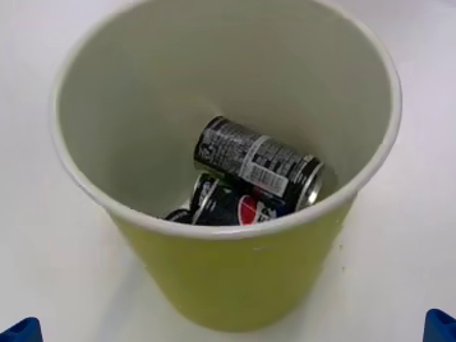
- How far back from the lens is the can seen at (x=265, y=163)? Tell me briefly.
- The can seen at (x=265, y=163) sits 399 mm from the camera.
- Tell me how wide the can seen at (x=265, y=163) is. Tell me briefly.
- A grasp on the can seen at (x=265, y=163) requires a jaw opening of about 45 mm.
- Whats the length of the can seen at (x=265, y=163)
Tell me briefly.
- The real-world length of the can seen at (x=265, y=163) comes to approximately 109 mm.
